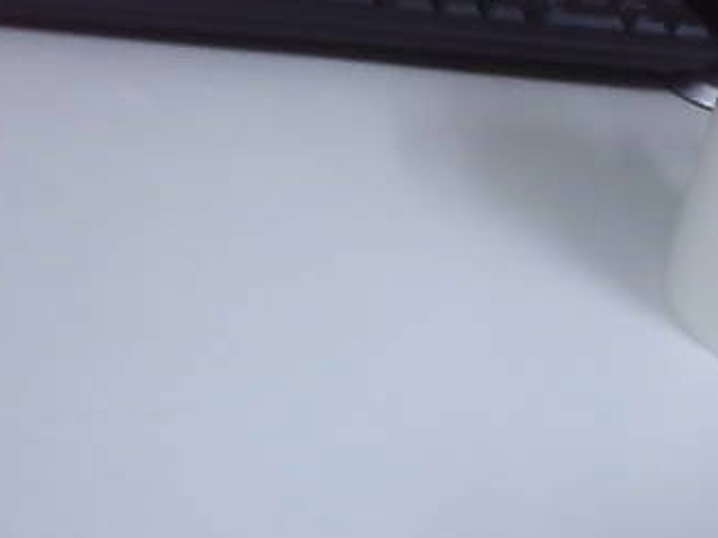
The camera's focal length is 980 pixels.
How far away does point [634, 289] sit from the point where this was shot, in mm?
It's roughly 301 mm from the lens.
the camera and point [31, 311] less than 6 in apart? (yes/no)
No
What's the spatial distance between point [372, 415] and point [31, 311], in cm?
Approximately 9.0 cm.
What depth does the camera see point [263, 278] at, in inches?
11.0 in from the camera.
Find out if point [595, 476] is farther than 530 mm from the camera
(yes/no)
No
